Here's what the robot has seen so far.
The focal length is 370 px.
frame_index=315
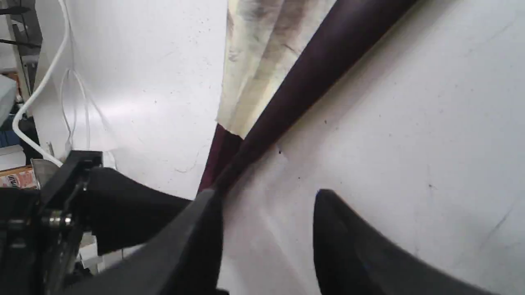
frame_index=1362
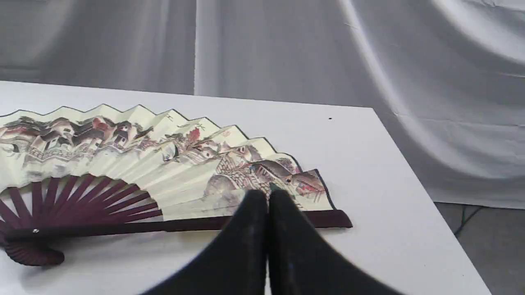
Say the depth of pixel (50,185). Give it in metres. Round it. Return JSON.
{"value_m": 0.42}

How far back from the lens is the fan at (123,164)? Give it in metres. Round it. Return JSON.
{"value_m": 0.46}

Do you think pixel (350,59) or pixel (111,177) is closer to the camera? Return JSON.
{"value": "pixel (111,177)"}

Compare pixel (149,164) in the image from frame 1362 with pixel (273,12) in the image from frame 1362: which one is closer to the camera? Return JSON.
{"value": "pixel (149,164) in the image from frame 1362"}

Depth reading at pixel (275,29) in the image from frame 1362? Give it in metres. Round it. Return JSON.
{"value_m": 1.35}

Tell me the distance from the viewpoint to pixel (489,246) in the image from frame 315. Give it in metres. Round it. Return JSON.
{"value_m": 0.12}

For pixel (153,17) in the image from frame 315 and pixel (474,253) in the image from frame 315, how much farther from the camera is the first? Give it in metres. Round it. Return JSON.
{"value_m": 0.18}

